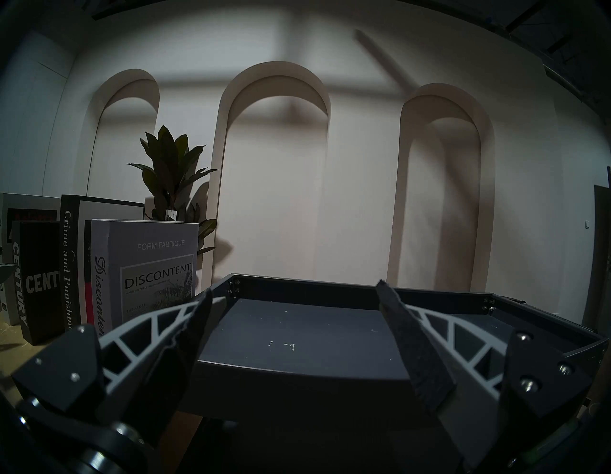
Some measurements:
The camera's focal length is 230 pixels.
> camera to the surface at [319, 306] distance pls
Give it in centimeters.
53.0
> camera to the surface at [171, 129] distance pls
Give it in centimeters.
157.1
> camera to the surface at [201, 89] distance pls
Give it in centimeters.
156.0
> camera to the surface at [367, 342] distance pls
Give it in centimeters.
37.4
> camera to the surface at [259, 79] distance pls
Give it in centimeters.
173.7
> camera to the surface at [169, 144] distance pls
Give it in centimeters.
126.6
